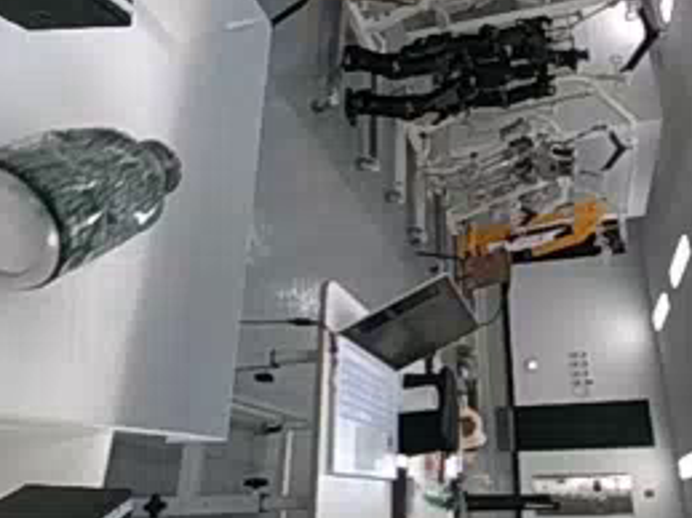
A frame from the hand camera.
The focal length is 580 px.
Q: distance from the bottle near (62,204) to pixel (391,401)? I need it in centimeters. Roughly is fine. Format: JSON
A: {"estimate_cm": 110}
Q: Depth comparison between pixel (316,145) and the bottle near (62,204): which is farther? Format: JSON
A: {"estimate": "pixel (316,145)"}
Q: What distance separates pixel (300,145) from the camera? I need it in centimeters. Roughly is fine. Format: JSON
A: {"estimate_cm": 284}
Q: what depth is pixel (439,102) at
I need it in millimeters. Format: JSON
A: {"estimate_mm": 3196}
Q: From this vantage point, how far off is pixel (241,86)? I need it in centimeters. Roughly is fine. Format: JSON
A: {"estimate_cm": 47}
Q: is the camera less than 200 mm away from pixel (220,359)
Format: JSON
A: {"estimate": false}
